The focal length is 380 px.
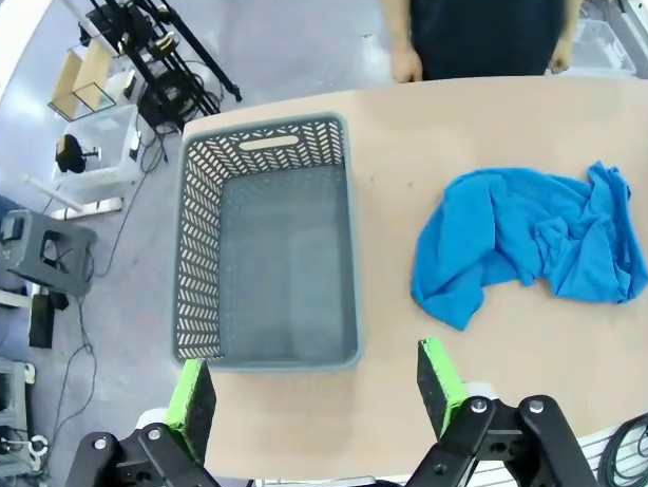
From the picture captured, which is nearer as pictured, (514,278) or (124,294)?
(514,278)

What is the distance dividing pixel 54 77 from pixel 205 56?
6.402ft

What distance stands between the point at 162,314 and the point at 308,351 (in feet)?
3.92

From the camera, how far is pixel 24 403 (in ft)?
4.55

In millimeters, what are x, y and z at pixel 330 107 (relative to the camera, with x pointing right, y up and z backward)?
(12, 225, -605)

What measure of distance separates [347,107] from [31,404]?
2.15 m

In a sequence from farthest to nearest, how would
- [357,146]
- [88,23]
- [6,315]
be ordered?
[6,315]
[88,23]
[357,146]

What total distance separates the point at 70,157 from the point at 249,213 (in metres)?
1.60

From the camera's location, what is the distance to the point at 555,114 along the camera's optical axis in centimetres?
53.8

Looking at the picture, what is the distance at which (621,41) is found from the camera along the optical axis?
1.46 metres

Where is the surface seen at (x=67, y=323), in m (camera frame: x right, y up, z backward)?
(-1.276, -0.398, -1.567)

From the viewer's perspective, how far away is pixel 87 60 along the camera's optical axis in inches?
59.68

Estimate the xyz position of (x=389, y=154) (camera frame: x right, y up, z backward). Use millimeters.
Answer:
(100, 135, -565)

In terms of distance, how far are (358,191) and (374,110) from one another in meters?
0.15

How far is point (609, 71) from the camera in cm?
138.7

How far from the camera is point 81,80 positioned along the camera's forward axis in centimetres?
150.1

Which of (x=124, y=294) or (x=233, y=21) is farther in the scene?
(x=233, y=21)

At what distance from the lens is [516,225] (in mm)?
473

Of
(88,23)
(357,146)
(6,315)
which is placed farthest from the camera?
(6,315)

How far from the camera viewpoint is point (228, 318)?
21.06 inches

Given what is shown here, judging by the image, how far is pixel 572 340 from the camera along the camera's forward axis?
44.9 cm

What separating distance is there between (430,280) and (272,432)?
30.1 cm

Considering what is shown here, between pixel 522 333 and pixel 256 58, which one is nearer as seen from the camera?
pixel 522 333
